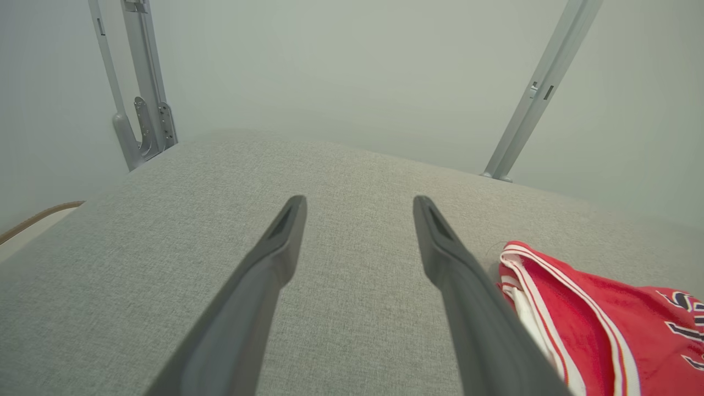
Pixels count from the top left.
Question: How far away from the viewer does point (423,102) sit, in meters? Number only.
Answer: 0.693

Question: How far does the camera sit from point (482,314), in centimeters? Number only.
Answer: 6.3

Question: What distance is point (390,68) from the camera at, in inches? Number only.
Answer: 26.0

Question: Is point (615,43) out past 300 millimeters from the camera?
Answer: Yep.

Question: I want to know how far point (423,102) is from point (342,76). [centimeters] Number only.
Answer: 21.6

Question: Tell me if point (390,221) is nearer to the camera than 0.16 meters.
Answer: Nope.

